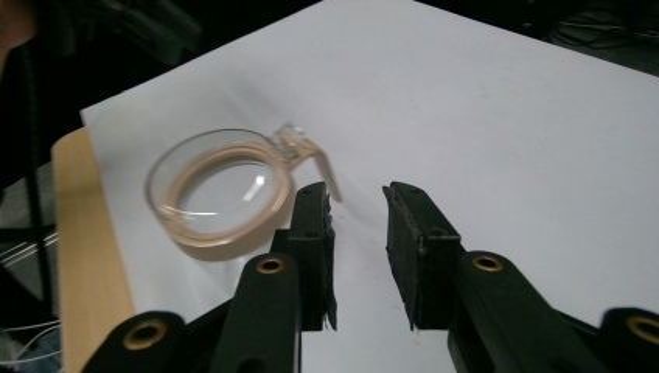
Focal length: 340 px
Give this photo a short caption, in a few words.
Gripper near a clear, beige-ringed container
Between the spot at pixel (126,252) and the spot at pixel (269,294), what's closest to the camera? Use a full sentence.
Checking the spot at pixel (126,252) against the spot at pixel (269,294), the one with less depth is the spot at pixel (269,294).
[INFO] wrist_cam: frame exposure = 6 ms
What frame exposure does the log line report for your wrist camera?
The log line reports a frame exposure of 6 ms.
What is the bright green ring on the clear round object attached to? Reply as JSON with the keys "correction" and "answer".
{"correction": "The ring is beige, not bright green.", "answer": "It is part of the clear round object."}
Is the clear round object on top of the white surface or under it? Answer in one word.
On
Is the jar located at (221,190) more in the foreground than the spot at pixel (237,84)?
Yes.
